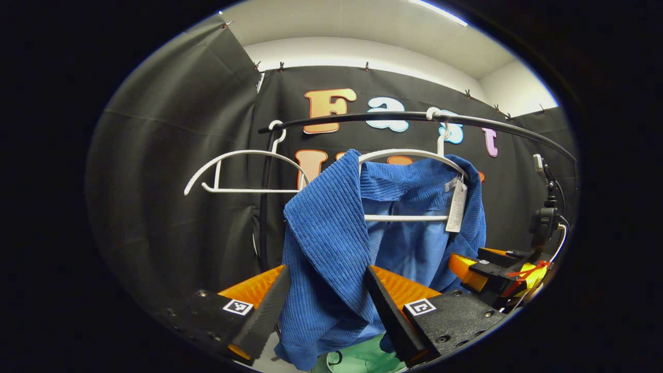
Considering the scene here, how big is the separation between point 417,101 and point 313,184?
3.137 feet

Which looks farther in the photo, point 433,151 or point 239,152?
point 433,151

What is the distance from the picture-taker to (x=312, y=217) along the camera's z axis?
13.9 centimetres

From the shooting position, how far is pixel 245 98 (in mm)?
777

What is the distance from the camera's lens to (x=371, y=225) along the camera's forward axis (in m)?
0.185

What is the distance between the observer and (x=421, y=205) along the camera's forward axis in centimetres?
22.0

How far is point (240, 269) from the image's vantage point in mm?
695

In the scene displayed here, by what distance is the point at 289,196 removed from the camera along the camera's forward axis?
911 millimetres

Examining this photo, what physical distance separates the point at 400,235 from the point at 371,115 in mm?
238

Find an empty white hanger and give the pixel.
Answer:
(244, 171)

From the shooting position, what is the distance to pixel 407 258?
223 millimetres

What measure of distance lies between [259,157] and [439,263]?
93.3 cm

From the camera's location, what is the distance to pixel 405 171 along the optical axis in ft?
0.746

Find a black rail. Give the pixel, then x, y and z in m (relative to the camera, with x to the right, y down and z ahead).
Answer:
(362, 116), at (0.058, -0.151, 0.274)

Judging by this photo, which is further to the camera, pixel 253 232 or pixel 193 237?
pixel 253 232

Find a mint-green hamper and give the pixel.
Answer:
(362, 360)

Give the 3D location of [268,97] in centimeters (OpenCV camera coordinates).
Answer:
(-41.3, -69.2, 88.0)

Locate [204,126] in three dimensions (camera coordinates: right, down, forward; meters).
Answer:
(-0.564, -0.318, 0.528)

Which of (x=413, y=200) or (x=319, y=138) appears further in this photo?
(x=319, y=138)

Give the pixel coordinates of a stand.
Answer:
[543, 217]

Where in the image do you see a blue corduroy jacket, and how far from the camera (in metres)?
(332, 232), 0.138 metres

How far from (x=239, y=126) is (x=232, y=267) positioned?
2.835ft
